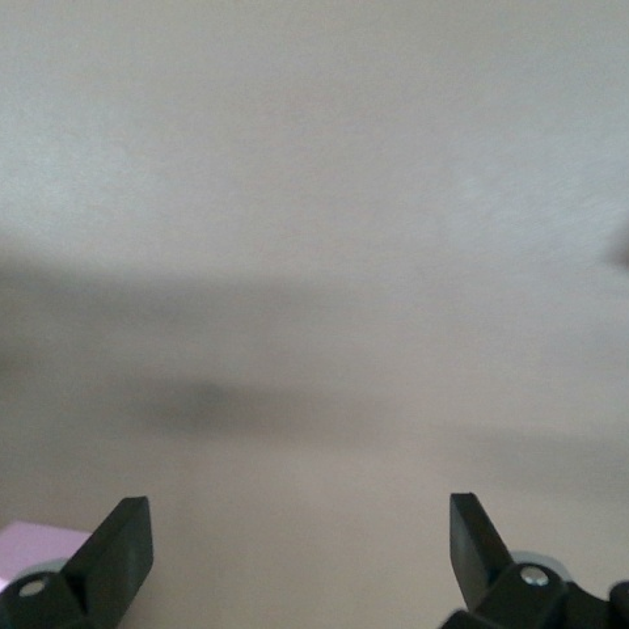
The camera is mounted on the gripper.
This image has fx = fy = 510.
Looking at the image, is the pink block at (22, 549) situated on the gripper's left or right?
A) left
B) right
A
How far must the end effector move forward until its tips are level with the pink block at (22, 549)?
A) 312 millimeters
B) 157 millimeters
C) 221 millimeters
B
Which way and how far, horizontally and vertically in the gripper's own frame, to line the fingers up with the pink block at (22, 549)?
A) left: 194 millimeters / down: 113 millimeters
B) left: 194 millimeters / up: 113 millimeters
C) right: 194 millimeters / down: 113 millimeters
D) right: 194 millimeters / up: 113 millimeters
A
